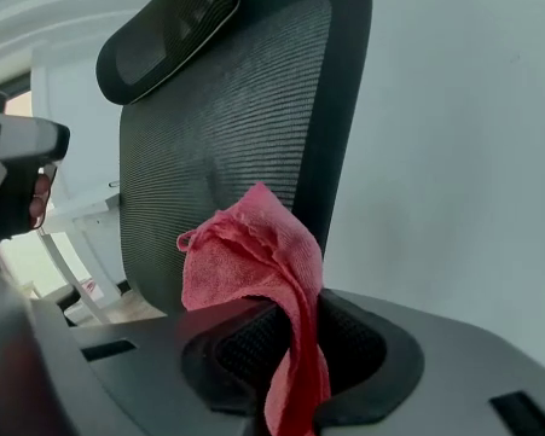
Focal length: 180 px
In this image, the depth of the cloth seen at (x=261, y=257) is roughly 114mm.
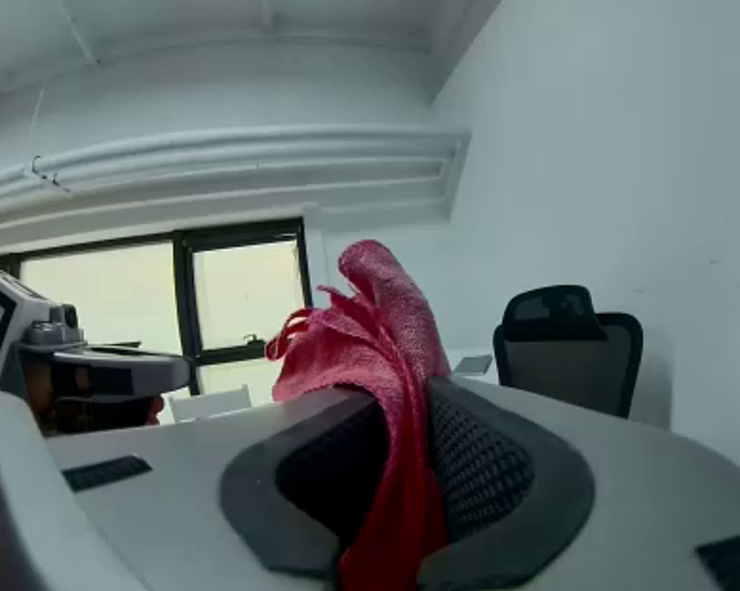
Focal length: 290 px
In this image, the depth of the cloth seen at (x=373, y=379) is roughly 108mm.
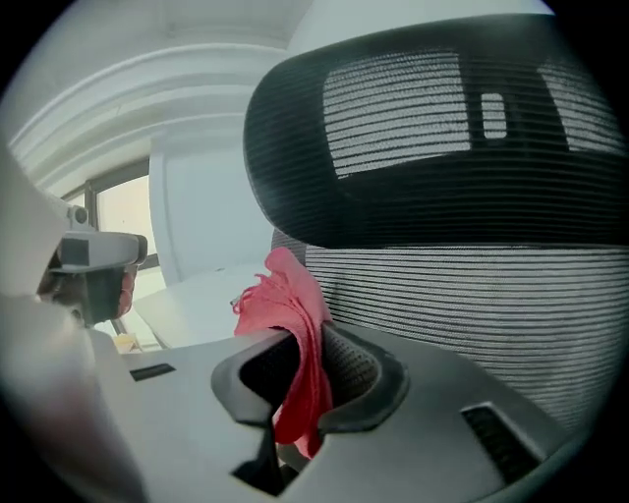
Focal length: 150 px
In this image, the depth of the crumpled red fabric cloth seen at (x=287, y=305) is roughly 107mm.
